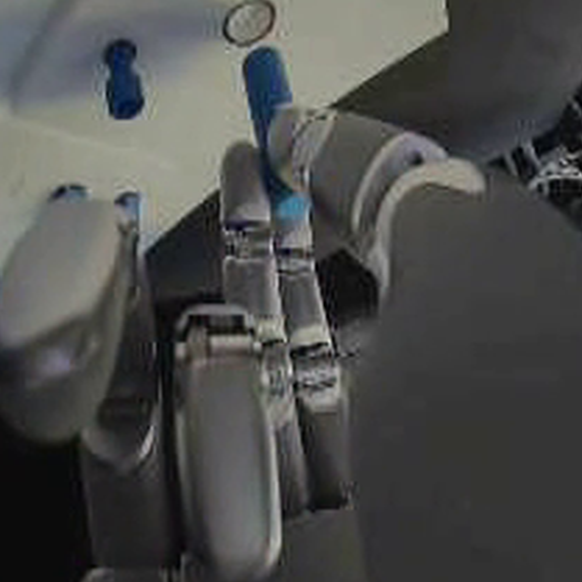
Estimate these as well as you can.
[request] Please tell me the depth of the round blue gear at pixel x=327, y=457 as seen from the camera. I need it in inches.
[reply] no round blue gear visible
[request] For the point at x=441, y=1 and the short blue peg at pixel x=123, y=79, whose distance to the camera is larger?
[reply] the point at x=441, y=1
